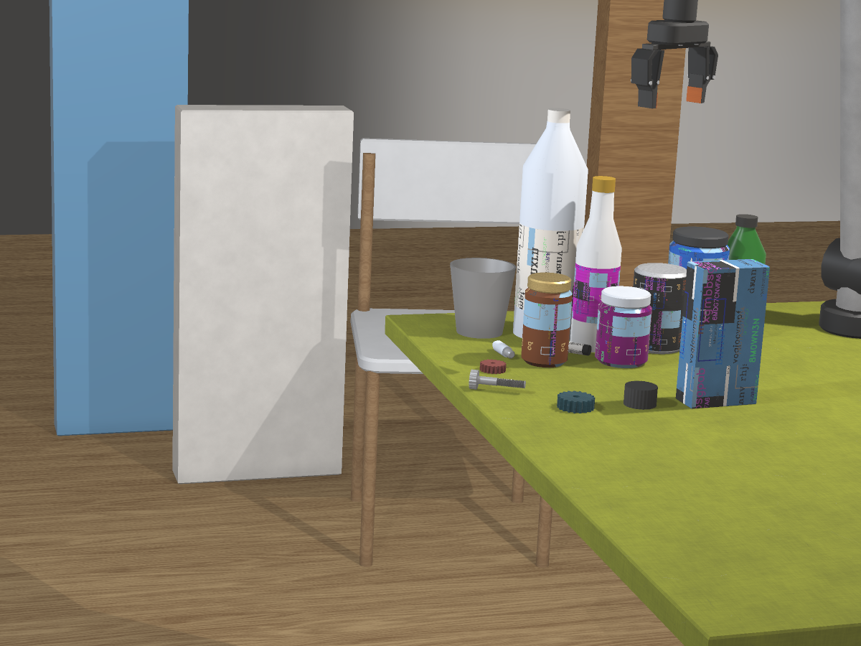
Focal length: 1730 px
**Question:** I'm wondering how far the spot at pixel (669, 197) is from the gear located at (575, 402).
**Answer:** It's about 273 cm.

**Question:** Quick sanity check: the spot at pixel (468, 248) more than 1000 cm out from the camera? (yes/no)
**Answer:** no

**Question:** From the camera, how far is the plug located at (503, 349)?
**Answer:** It's about 226 cm away.

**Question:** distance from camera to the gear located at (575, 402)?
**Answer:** 205 cm from the camera.

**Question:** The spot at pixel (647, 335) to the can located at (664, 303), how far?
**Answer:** Roughly 7 cm in a straight line.

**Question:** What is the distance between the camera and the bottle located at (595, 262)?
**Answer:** The camera is 228 cm from the bottle located at (595, 262).

